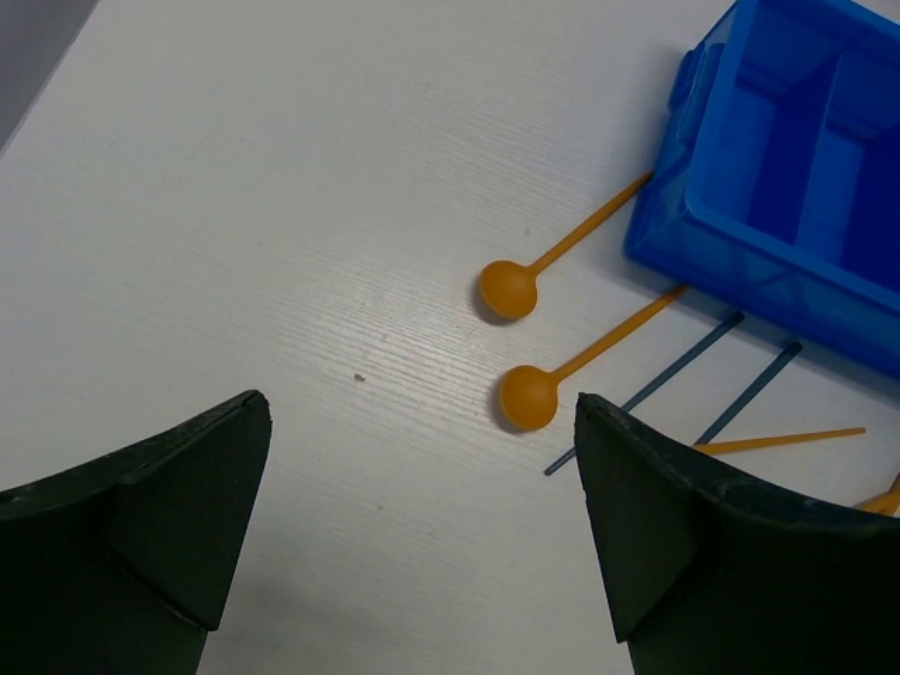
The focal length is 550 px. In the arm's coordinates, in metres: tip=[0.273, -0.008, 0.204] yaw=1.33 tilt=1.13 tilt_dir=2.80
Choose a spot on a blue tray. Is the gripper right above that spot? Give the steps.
Blue tray: pixel (767, 210)
Spot straight below the gripper: (365, 442)
Gap right in the picture: about 0.278 m
Gap up in the picture: about 0.167 m
Picture right, in the arm's axes = (cos(yaw), sin(yaw)) = (cos(1.33), sin(1.33)) = (0.238, 0.971)
Picture up, in the arm's axes = (-sin(yaw), cos(yaw)) = (-0.971, 0.238)
Move = gap right * picture right + gap up * picture up = 0.278 * (0.238, 0.971) + 0.167 * (-0.971, 0.238) = (-0.096, 0.310) m
Goal = tip + move = (0.273, -0.008) + (-0.096, 0.310) = (0.177, 0.302) m
Length of the move = sqrt((-0.096)^2 + 0.310^2) = 0.325 m
Lined up (within 0.02 m)? 0.325 >= 0.02, so no
